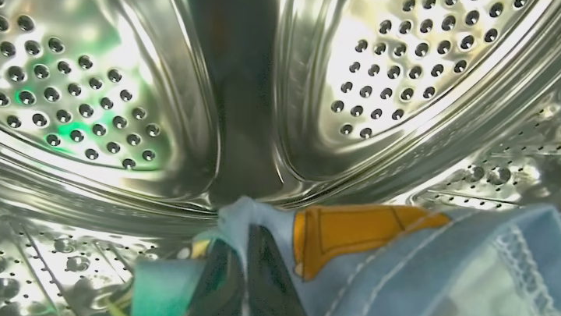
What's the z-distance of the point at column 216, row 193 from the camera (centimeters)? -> 30.9 centimeters
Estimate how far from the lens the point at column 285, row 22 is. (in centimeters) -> 22.0 centimeters
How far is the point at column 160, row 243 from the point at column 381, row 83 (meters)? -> 0.204 meters
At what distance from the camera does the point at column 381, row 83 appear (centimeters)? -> 28.6 centimeters
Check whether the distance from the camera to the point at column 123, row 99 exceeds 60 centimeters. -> No
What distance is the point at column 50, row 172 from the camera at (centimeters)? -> 27.5 centimeters
